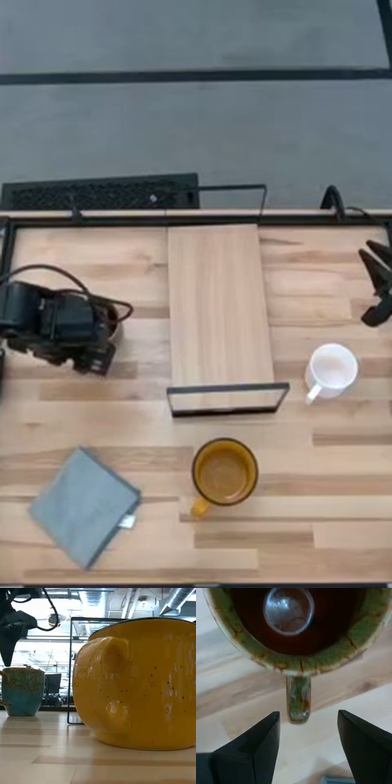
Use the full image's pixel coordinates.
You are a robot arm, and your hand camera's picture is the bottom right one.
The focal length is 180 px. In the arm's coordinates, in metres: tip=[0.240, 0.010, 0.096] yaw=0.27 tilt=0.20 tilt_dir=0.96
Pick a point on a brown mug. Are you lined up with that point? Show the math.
Brown mug: pixel (299, 699)
Going straight down, the gripper lands at: (303, 711)
Error right in the image: about -0.004 m
Error up in the image: about 0.008 m
Image right, in the arm's axes = (cos(yaw), sin(yaw)) = (cos(0.27), sin(0.27)) = (0.964, 0.267)
Image up, in the arm's axes = (-sin(yaw), cos(yaw)) = (-0.267, 0.964)
Move = error right * image right + error up * image up = -0.004 * (0.964, 0.267) + 0.008 * (-0.267, 0.964) = (-0.006, 0.007) m
Target = tip + move = (0.240, 0.010) + (-0.006, 0.007) = (0.234, 0.017) m
Distance to move = sqrt((-0.006)^2 + 0.007^2) = 0.009 m
Lined up (within 0.02 m)? 0.009 < 0.02, so yes
